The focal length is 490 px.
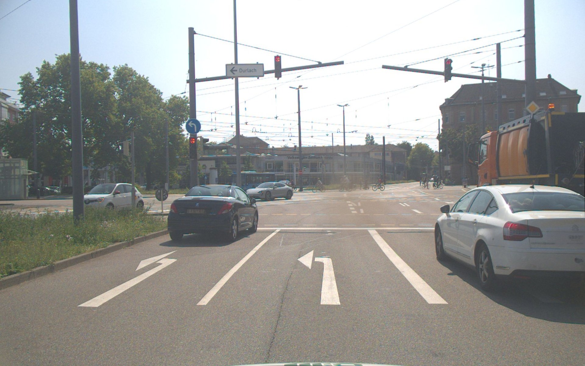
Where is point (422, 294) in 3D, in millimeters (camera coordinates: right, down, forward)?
(1704, 1483, 6722)

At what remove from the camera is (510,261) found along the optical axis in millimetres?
6373

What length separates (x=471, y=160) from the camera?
16.5 m

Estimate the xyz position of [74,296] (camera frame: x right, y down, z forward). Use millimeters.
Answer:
(-2929, 1461, 6473)

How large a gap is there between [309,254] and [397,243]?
2.70 meters

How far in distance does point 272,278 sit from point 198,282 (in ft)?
3.79

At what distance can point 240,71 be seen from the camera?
63.8 ft

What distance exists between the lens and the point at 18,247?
8.02 m

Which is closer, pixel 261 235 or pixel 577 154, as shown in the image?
pixel 577 154

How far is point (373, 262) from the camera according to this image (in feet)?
31.1

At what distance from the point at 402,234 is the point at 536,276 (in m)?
8.38

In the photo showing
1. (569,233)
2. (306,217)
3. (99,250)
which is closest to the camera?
(569,233)

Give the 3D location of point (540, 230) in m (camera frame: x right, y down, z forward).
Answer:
(3.08, 0.61, 6.24)

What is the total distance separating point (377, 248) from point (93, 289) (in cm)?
645

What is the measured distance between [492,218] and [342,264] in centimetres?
301

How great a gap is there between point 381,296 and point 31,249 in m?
5.71

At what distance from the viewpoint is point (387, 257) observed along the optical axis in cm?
1014

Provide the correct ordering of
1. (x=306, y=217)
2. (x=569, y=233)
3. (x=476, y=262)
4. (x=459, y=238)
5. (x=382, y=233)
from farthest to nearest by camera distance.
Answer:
(x=306, y=217)
(x=382, y=233)
(x=459, y=238)
(x=476, y=262)
(x=569, y=233)

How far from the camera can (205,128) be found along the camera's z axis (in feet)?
64.1

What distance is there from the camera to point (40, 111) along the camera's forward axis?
77294 mm

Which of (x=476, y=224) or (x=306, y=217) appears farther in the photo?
(x=306, y=217)

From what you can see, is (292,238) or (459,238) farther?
(292,238)

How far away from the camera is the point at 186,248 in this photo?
1120 cm
